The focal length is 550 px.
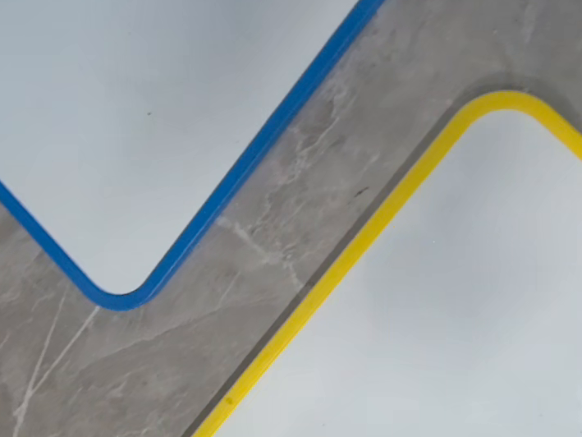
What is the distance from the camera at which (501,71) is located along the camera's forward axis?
17.1cm

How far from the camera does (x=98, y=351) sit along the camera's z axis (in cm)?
23.5

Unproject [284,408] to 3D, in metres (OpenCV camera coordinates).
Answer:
(-0.001, 0.065, 0.208)

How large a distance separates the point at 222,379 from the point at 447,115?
0.123m

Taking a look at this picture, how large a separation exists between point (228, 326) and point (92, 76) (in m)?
0.101

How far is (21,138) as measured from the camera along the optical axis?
23.5 cm

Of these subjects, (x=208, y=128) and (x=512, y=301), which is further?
(x=208, y=128)

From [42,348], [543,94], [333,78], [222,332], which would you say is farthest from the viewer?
[42,348]

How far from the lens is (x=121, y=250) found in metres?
0.224

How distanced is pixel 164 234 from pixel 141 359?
0.158ft

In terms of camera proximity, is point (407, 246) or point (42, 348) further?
point (42, 348)

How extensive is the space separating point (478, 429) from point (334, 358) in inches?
2.15

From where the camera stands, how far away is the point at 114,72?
0.715ft

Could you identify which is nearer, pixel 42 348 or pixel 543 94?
pixel 543 94

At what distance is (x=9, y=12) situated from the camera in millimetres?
231

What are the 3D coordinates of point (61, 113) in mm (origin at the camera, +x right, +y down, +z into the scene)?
(-86, -38, 228)

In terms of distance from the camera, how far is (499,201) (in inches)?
6.80

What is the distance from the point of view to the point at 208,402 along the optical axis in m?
0.220

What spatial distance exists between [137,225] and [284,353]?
71 millimetres

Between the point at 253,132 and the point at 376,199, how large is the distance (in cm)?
4.9

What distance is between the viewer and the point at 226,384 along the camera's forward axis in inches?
8.55

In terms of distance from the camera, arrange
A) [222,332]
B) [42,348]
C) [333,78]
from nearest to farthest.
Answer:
1. [333,78]
2. [222,332]
3. [42,348]

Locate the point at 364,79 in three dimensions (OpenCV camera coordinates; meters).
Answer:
(0.026, -0.045, 0.187)
